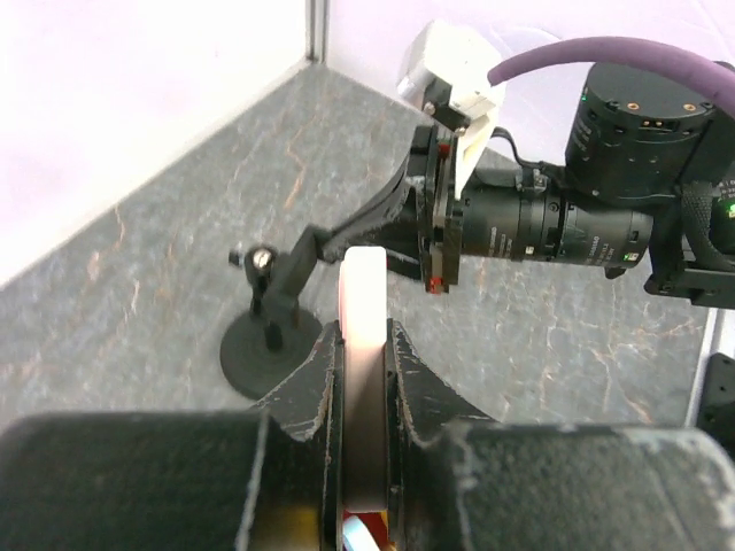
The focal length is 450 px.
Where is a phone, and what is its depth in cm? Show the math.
Position in the image: (365, 287)
Opposite edges: (363, 247), (363, 511)
Span in pixels = 511 − 247 = 264 px
Physical span ≈ 6.8 cm
Depth = focal length × physical span / span in pixels = 450 × 6.8 / 264 = 11.6 cm
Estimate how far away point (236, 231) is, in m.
0.560
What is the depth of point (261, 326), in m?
0.476
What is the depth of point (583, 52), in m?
0.169
